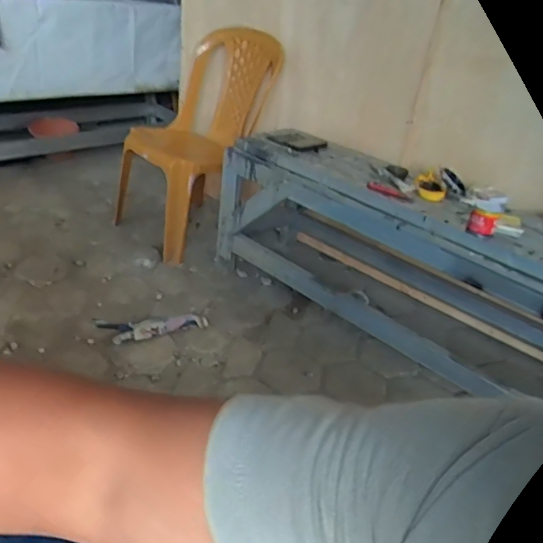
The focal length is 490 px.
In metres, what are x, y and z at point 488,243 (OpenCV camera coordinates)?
(0.521, -0.067, 1.184)

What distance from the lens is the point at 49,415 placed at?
29.4cm

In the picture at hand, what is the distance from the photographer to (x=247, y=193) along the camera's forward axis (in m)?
1.709

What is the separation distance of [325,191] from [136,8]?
4.798 ft

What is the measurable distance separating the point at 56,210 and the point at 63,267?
46.7 cm

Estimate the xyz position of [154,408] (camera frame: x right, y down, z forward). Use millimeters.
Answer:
(-76, 89, 320)

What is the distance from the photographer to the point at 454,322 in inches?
66.92

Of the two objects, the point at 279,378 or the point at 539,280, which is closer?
the point at 539,280

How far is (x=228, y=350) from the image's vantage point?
1535 mm

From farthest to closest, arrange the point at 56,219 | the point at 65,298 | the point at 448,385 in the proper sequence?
the point at 56,219, the point at 65,298, the point at 448,385

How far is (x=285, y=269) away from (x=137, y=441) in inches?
55.02

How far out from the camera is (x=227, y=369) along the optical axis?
1490 millimetres

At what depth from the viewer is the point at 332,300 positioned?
5.052 ft

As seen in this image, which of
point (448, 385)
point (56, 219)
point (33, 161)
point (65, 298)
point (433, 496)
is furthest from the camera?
point (33, 161)

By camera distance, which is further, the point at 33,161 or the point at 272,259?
the point at 33,161

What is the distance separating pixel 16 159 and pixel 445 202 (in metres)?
2.067

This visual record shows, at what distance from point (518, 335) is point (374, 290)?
0.587 metres

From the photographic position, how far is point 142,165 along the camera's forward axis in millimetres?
2021

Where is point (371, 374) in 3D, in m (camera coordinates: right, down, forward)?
(0.310, 0.319, 1.524)

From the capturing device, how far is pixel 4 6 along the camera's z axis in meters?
1.967

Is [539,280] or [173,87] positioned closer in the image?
[539,280]

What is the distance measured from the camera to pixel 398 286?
6.028ft

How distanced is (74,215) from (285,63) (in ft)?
3.628
